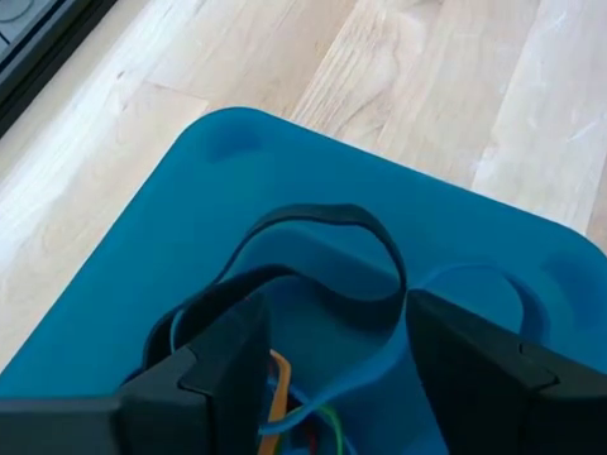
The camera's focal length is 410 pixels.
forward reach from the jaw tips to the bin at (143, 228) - 8.1 cm.
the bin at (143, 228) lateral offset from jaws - 8.2 cm to the left.
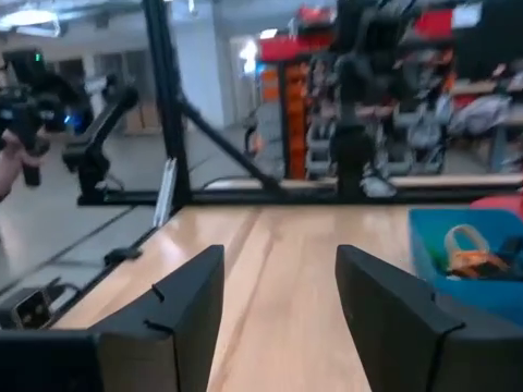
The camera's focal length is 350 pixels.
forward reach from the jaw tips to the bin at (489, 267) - 23.5 cm.
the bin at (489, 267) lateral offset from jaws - 25.5 cm to the right.
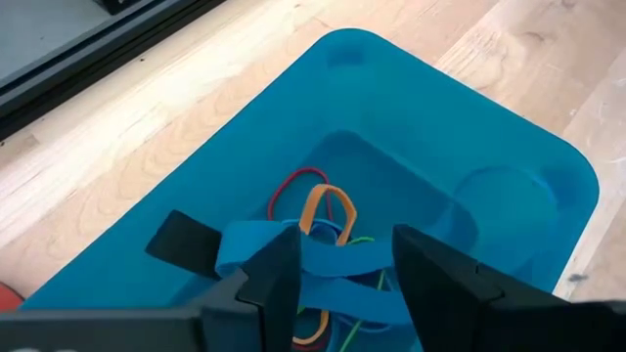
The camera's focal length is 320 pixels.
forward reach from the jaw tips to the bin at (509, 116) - 3.3 cm.
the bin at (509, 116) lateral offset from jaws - 6.9 cm to the right.
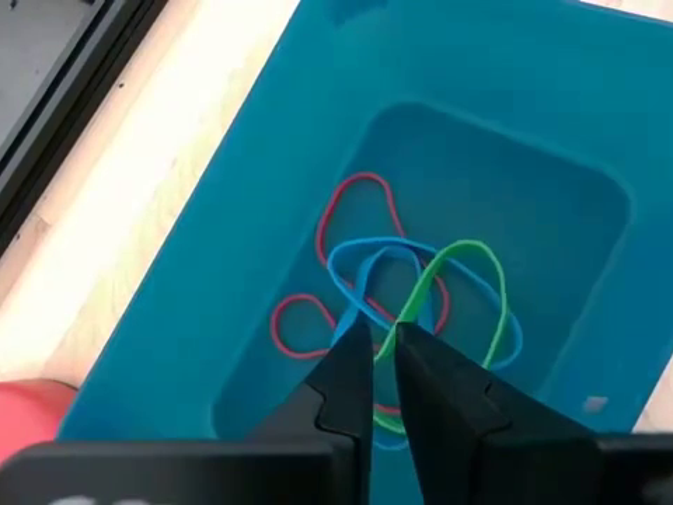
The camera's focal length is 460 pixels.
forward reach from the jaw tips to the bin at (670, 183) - 4.2 cm.
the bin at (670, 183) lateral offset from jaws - 9.3 cm to the right.
